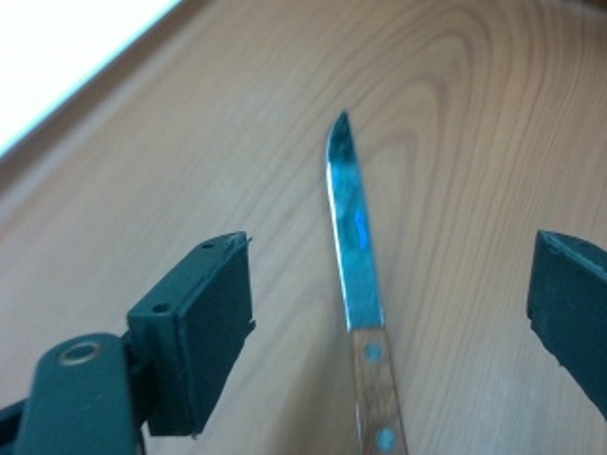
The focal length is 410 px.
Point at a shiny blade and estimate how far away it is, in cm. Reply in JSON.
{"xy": [346, 192], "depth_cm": 18.1}
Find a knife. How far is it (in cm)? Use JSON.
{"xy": [359, 315], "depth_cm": 15.3}
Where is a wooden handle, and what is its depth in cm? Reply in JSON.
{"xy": [382, 435], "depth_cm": 13.3}
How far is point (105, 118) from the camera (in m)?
0.195
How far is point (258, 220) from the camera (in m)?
0.174
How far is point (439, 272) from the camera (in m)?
0.170
